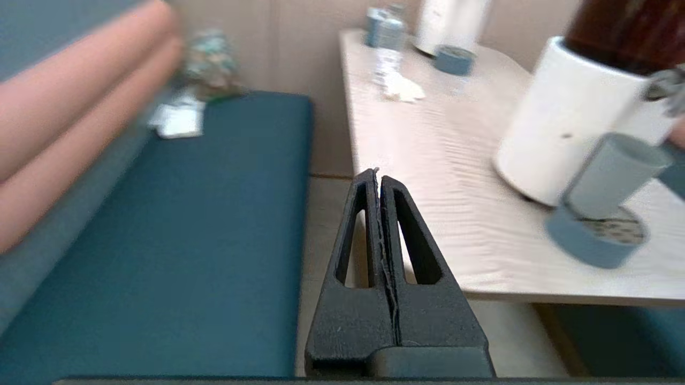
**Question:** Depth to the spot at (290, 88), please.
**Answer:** The camera sees the spot at (290, 88) at a depth of 148.6 cm.

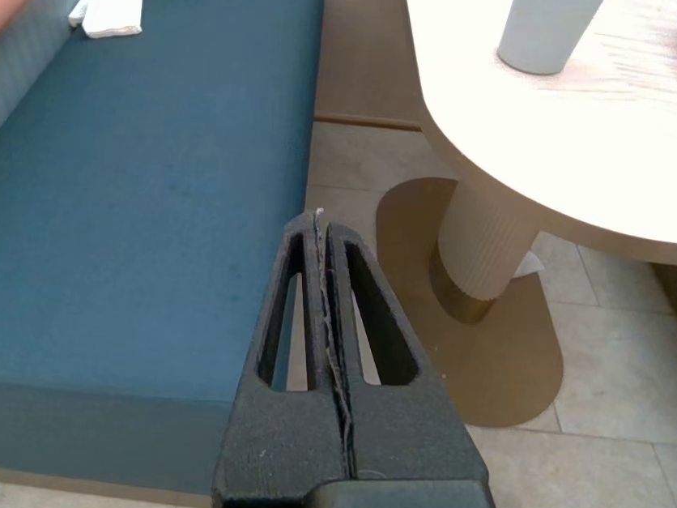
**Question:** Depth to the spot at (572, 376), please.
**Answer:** The camera sees the spot at (572, 376) at a depth of 117.7 cm.

